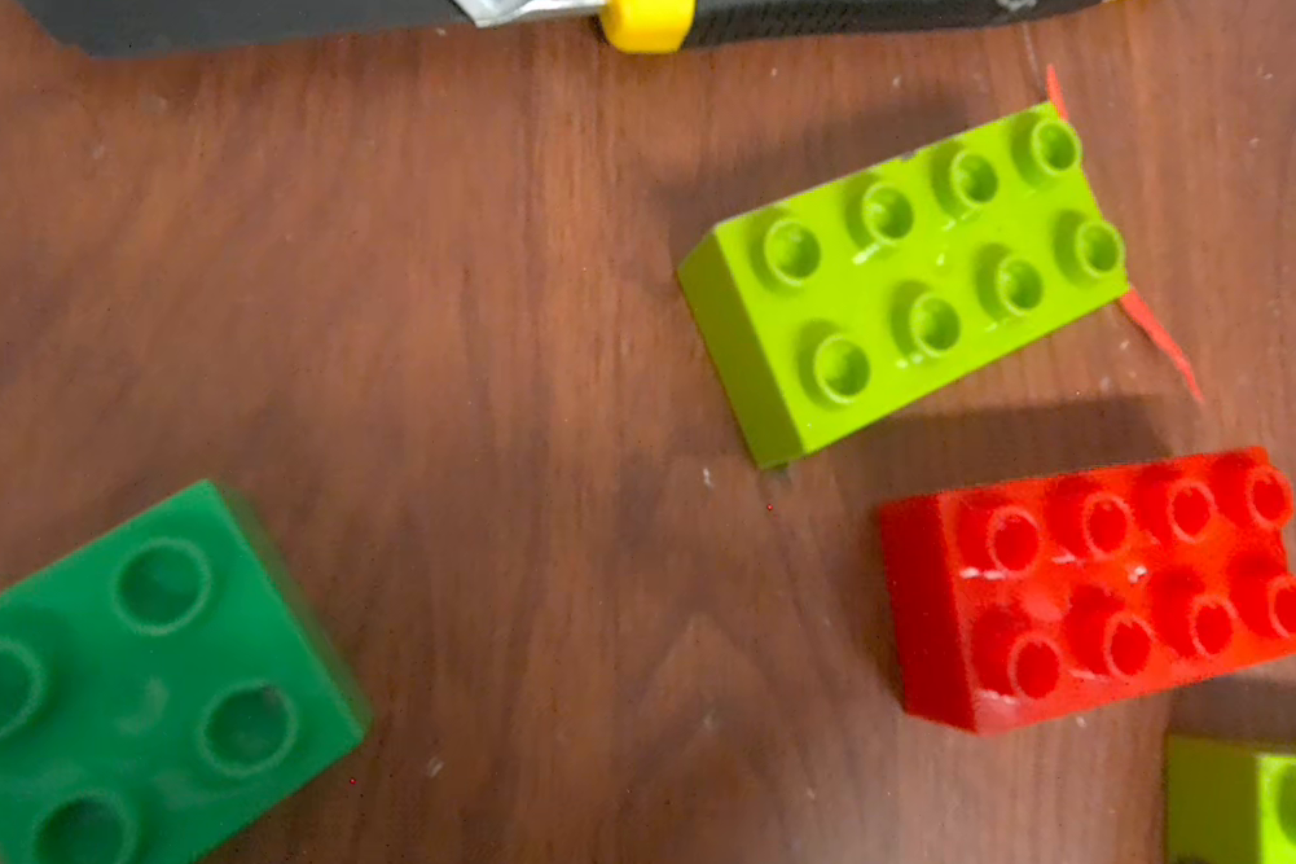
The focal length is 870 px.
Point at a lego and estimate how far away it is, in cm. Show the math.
Location: (140, 694)
Opposite edges: (47, 567), (220, 842)
Apparent size = sqrt((220 - 47)**2 + (842 - 567)**2) = 325 px
Actual size ~ 3.1 cm
Depth = focal length * actual size / apparent size = 870 * 3.1 / 325 = 8.3 cm
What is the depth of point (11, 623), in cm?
8.5
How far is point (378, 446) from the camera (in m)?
0.12
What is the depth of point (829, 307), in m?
0.12
